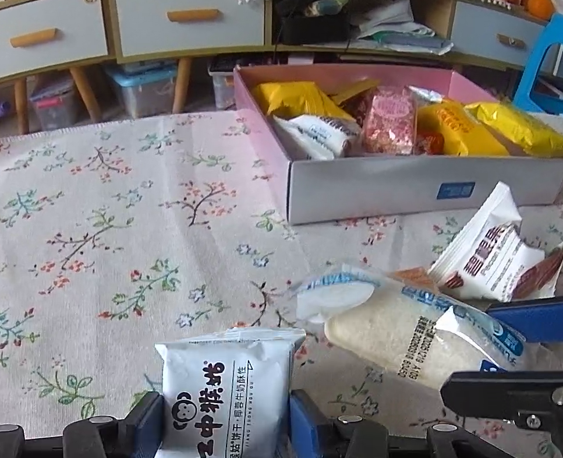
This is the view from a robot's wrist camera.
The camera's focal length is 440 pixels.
Measured from the camera, pixel column 212, row 188 is 31.7cm away.
The distance separating pixel column 390, row 340 and pixel column 212, row 188 is roughly 20.0cm.
Measured from the camera, the closer of pixel column 64, row 198 and pixel column 4, row 316 is pixel column 4, row 316.
From the look of it, pixel column 517, row 42 is 117.2cm from the camera.
